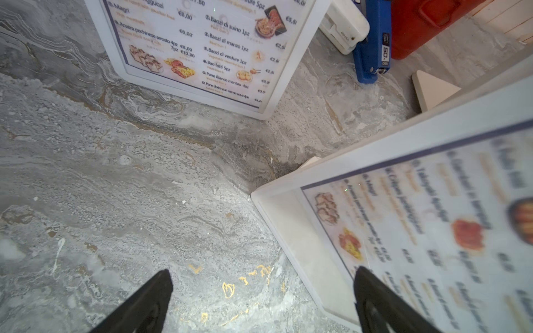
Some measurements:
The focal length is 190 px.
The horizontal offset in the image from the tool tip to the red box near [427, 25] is 0.22 meters right.
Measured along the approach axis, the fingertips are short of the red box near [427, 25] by 0.24 meters.
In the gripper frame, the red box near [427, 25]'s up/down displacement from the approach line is 0.14 meters up.
